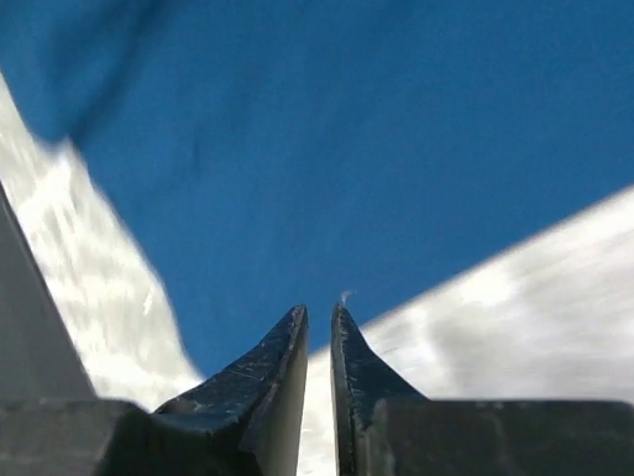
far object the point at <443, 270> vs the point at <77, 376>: The point at <77, 376>.
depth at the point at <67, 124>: 26.2 centimetres.
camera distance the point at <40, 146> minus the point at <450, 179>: 10.0 centimetres.
